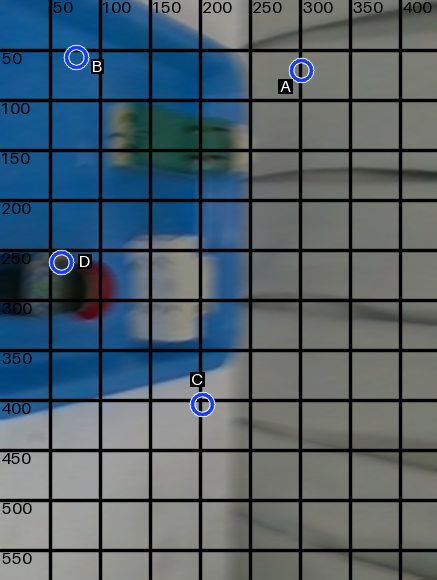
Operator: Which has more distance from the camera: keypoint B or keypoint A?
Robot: Keypoint A
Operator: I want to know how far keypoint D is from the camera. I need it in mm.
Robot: Roughly 472 mm
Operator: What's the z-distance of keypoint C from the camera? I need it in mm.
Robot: Roughly 706 mm
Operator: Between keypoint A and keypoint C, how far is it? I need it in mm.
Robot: Roughly 305 mm
